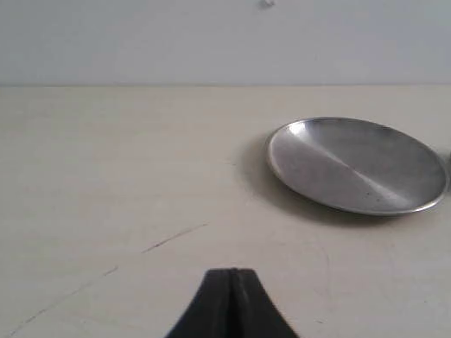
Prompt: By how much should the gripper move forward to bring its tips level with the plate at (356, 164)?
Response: The forward offset of the plate at (356, 164) from the gripper's fingertips along the gripper's pointing direction is 37.2 centimeters.

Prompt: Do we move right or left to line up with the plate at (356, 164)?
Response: The plate at (356, 164) is positioned to the gripper's right.

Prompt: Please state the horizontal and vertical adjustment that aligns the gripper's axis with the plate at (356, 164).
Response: To center the plate at (356, 164) on the tool axis, the gripper moves 14.6 centimeters right and 7.8 centimeters down.

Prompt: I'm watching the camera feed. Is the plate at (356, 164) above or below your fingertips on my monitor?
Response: In the image, the plate at (356, 164) is above the fingertips.

